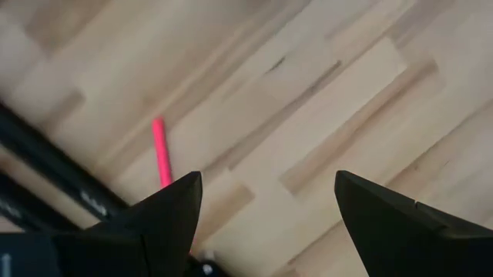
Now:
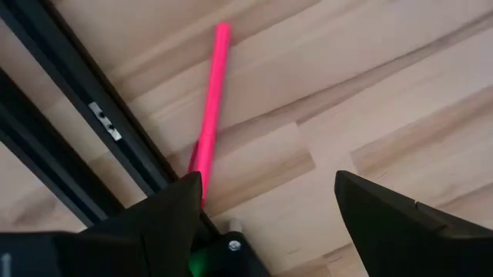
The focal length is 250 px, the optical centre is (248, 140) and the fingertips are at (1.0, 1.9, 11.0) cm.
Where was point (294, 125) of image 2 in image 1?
[228, 171]
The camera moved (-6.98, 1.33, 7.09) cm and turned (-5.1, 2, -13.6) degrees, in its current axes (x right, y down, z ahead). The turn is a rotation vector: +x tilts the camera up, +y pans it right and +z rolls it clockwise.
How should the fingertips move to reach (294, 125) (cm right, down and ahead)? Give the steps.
Same point in image 1: (228, 171)
Lens distortion: small
Without the rotation = (228, 171) rotated by (5.1, -2, 13.6) degrees = (215, 142)
Disparity in x = 215 − 294 = -79 px
Pixels from centre = 215 − 248 = -33 px
Depth = (focal length × move right − pixels from centre × move ahead) / disparity = (250 × (-6.98) − (-33) × 7.09) / (-79) = (-1745 − (-233.97)) / (-79) = -1511.03 / (-79) = 19.1 cm
Right of the camera = (x − centre x) × depth / focal length = (294 − 248) × 19.1 / 250 = 3.5 cm
Down from the camera = (y − centre y) × depth / focal length = (125 − 140) × 19.1 / 250 = -1.1 cm
From the fingertips = (right, down, depth) − fingertips = (3.5, -1.1, 19.1) − (1.0, 1.9, 11.0) = (2.5, -3.0, 8.1) cm
Between the fingers? no
